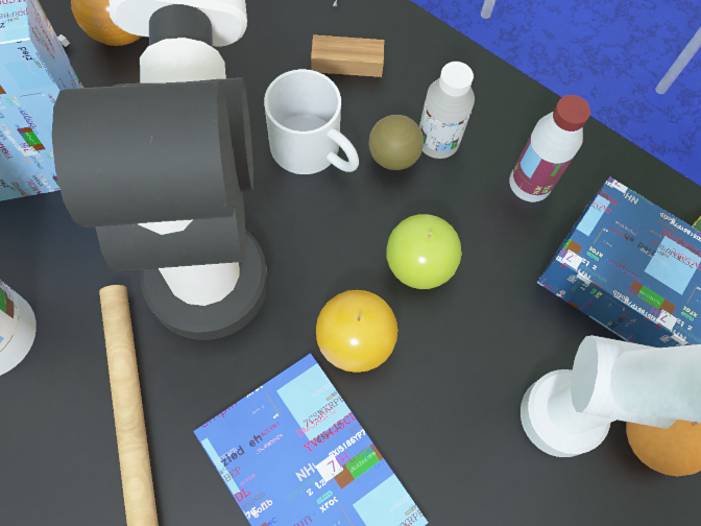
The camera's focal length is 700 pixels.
Query: Tell me if the spot at pixel column 162, row 117 is farther away than the book at column 304, row 457.
Result: no
Query: farther from camera: the spot at pixel column 51, row 180 or the spot at pixel column 153, row 522?
Result: the spot at pixel column 51, row 180
Query: Using depth, how far is the bottle at column 550, row 149 from the book at column 304, row 457? Don't use digits.
Result: three hundred sixty millimetres
Query: Estimate depth: the spot at pixel column 375, row 373. Don't use digits.
Result: six hundred sixty-two millimetres
Query: How far back from the lens is the bottle at column 550, row 149? Don't use digits.
Result: six hundred forty-six millimetres
Query: The spot at pixel column 153, row 522 from the spot at pixel column 162, row 117, distance? Don't use digits.
Result: three hundred fifty-two millimetres
Query: What is the distance between the camera and the spot at pixel column 329, row 411? Don't use digits.
Result: six hundred thirty-eight millimetres
Query: How far away does the spot at pixel column 121, row 392 sit from the point where this was shot? Don't use digits.
Result: six hundred twenty-one millimetres
